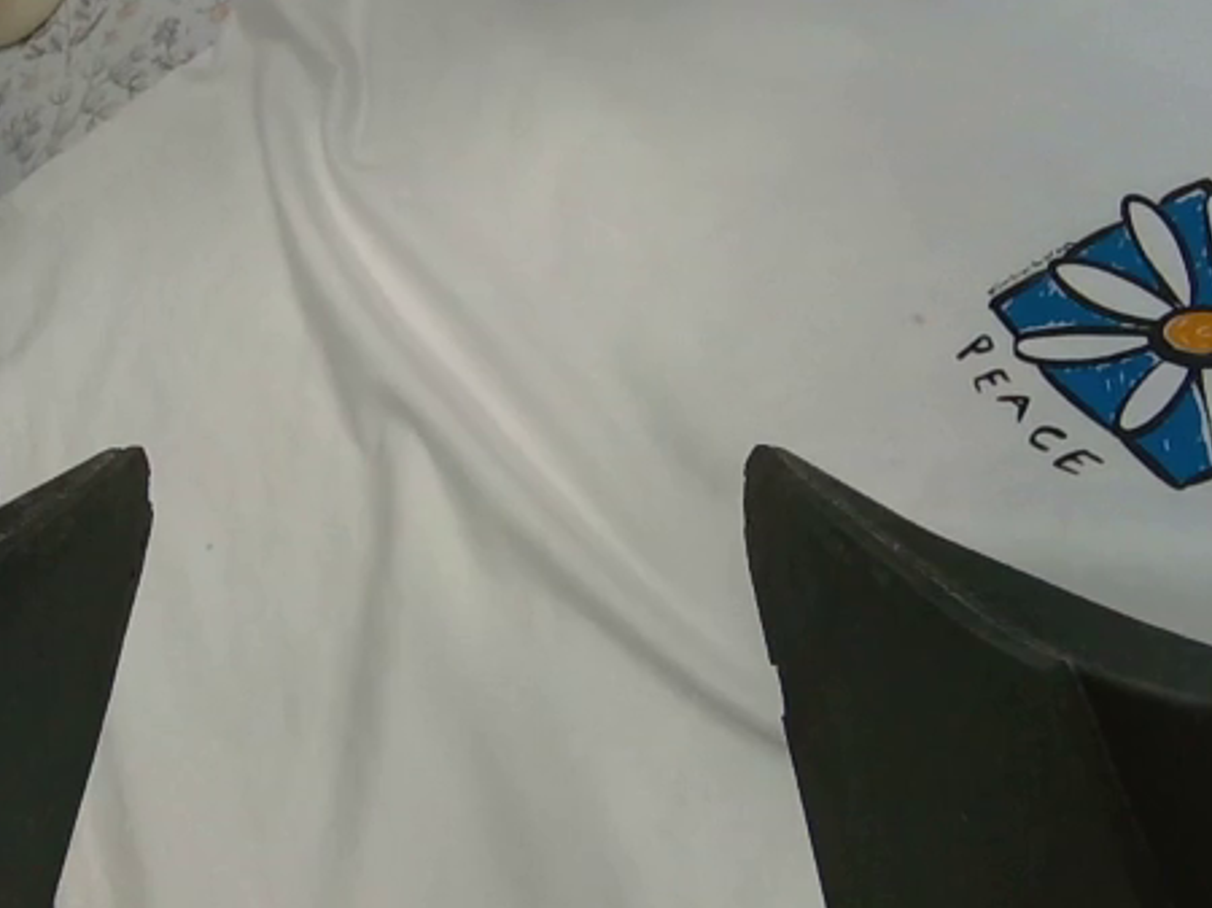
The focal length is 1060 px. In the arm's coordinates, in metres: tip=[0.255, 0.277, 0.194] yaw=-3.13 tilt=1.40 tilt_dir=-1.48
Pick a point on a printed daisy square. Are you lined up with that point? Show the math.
Printed daisy square: pixel (1167, 324)
Where the gripper would land if it went straight down: (712, 691)
Offset right in the image ≈ 0.131 m
Offset up in the image ≈ 0.083 m
Image right, in the arm's axes = (cos(yaw), sin(yaw)) = (cos(-3.13), sin(-3.13)) = (-1.000, -0.012)
Image up, in the arm's axes = (-sin(yaw), cos(yaw)) = (0.012, -1.000)
Move = offset right × image right + offset up × image up = 0.131 × (-1.000, -0.012) + 0.083 × (0.012, -1.000) = (-0.130, -0.085) m
Goal = tip + move = (0.255, 0.277) + (-0.130, -0.085) = (0.125, 0.192) m
Length of the move = √((-0.130)² + (-0.085)²) = 0.155 m
Lined up (within 0.02 m)? 0.155 ≥ 0.02, so no
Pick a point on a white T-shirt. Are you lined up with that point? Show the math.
White T-shirt: pixel (825, 90)
Where the gripper would land if it went straight down: (712, 691)
Offset right in the image ≈ 0.059 m
Offset up in the image ≈ 0.190 m
Image right, in the arm's axes = (cos(yaw), sin(yaw)) = (cos(-3.13), sin(-3.13)) = (-1.000, -0.012)
Image up, in the arm's axes = (-sin(yaw), cos(yaw)) = (0.012, -1.000)
Move = offset right × image right + offset up × image up = 0.059 × (-1.000, -0.012) + 0.190 × (0.012, -1.000) = (-0.057, -0.191) m
Goal = tip + move = (0.255, 0.277) + (-0.057, -0.191) = (0.198, 0.086) m
Length of the move = √((-0.057)² + (-0.191)²) = 0.199 m
Lined up (within 0.02 m)? 0.199 ≥ 0.02, so no
